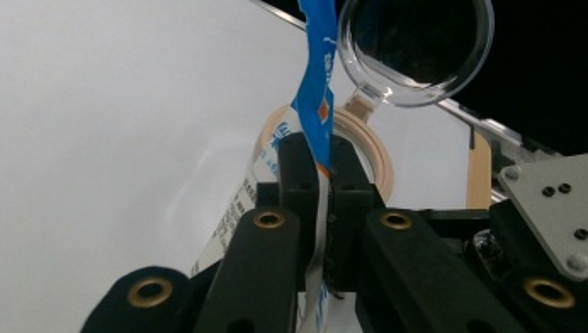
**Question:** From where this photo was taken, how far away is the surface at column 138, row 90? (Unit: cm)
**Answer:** 30.0 centimetres.

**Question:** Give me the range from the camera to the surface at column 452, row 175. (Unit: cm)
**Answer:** 38.5 centimetres.

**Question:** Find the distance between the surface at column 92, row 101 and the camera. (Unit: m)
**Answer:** 0.279 metres.

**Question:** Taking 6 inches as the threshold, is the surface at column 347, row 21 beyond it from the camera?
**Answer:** Yes.

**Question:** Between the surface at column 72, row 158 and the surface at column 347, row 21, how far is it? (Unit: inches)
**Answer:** 7.9 inches.

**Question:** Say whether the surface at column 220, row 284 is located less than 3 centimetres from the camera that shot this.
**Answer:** No.

